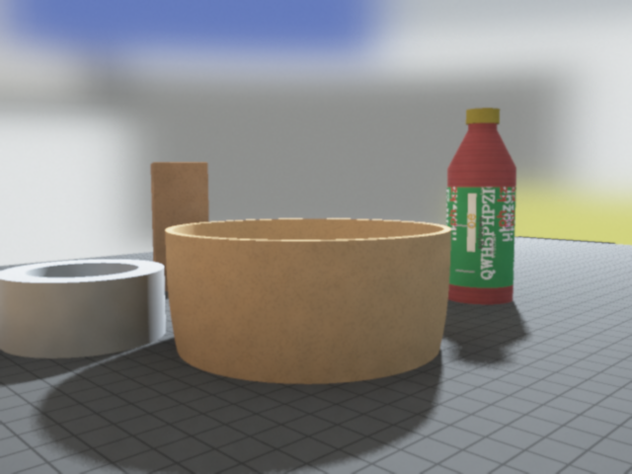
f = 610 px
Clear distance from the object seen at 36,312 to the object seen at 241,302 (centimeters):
1.2
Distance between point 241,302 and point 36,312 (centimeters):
14.4
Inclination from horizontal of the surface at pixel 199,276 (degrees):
89
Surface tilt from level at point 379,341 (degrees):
83
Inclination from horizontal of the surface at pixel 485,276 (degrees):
90
